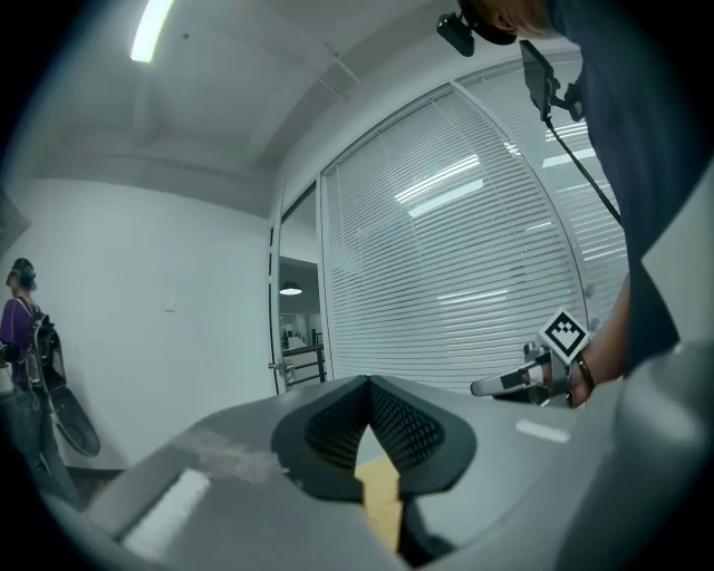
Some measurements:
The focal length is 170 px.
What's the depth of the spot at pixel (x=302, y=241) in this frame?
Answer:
Approximately 204.7 cm.
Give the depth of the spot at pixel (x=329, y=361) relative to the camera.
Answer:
It's roughly 92.0 cm from the lens.
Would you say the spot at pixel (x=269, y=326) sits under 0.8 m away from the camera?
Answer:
No.
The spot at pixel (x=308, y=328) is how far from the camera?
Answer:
Around 217.1 cm.
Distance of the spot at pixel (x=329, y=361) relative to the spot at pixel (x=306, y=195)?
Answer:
The distance is about 130.4 cm.
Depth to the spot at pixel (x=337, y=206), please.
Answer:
Somewhere near 101.4 cm.
